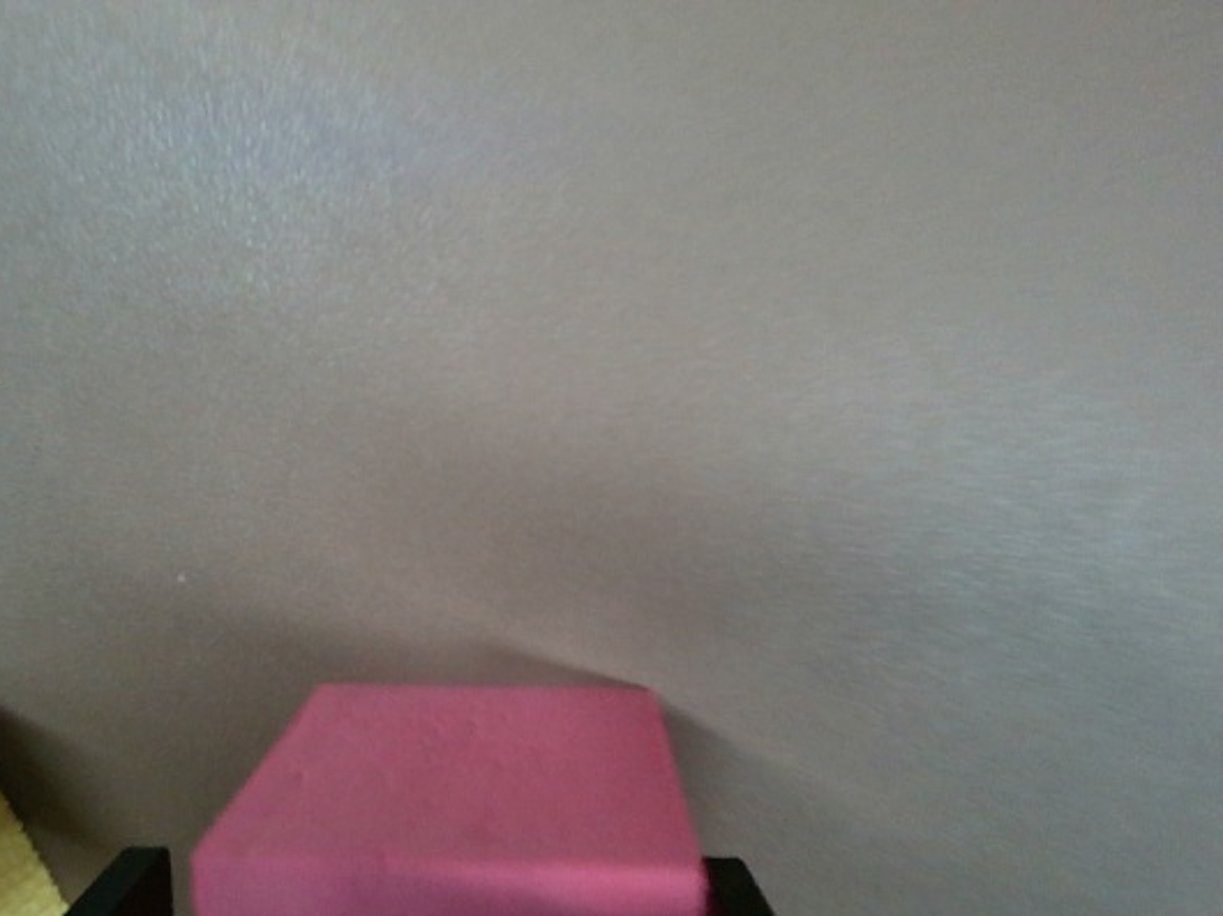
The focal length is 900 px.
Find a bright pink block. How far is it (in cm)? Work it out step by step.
Pixel: (451, 887)
Edges: (194, 896), (702, 896)
Span in pixels = 702 − 194 = 508 px
Actual span ≈ 6.0 cm
Depth = focal length × actual span ÷ span in pixels = 900 × 6.0 ÷ 508 = 10.6 cm
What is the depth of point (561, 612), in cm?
15.7
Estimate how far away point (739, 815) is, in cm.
16.3
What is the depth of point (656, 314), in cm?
14.5
